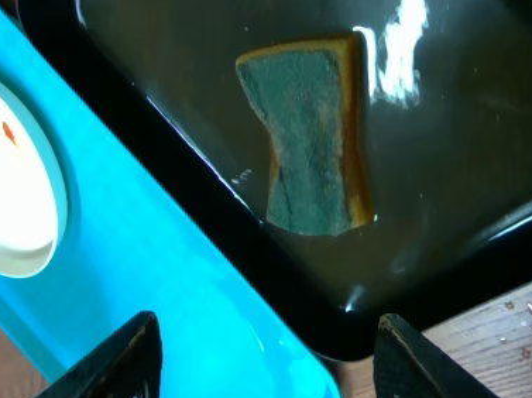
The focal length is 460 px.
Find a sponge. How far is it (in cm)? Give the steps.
Location: (299, 75)
Opposite edges: (296, 43), (323, 235)
Span in the image = sqrt((323 - 296)^2 + (235 - 43)^2) = 194 px
True span: about 9.5 cm
Depth = focal length * true span / span in the image = 460 * 9.5 / 194 = 22.5 cm
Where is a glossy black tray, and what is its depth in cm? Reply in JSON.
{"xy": [528, 168], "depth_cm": 20.3}
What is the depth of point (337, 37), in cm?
21.7
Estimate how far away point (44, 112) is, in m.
0.328
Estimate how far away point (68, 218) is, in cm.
36.3
